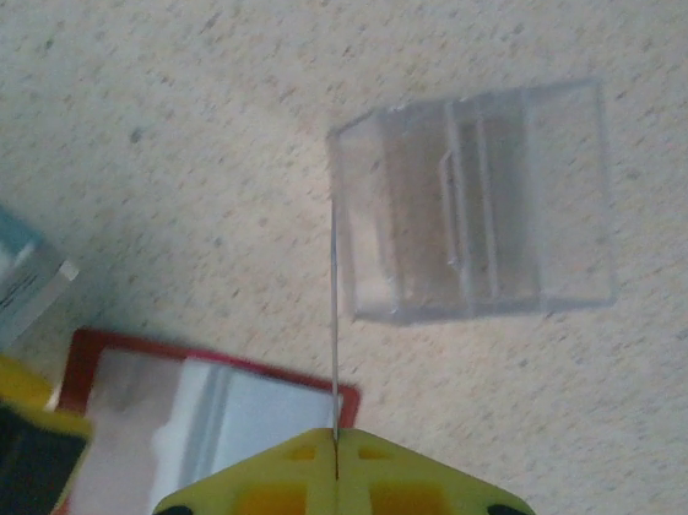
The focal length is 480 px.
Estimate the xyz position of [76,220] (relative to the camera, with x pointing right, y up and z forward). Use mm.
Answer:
(-144, 20, 254)

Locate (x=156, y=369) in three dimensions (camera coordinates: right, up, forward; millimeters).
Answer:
(-102, -61, 254)

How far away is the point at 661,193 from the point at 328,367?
0.728ft

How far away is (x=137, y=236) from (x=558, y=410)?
263 mm

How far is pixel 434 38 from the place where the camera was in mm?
272

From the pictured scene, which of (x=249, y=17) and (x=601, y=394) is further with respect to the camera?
(x=601, y=394)

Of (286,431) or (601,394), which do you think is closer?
(286,431)

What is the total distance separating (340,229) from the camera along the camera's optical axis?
269 mm

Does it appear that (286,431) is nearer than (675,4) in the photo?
Yes

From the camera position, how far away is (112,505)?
9.85 inches

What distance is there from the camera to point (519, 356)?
0.925ft

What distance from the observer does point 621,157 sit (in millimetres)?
285

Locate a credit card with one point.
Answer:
(335, 332)

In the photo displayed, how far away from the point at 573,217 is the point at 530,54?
0.096 m

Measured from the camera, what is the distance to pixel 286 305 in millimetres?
267

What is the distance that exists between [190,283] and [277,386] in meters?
0.075

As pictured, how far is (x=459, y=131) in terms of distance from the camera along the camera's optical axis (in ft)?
0.900

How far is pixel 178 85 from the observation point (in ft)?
0.846
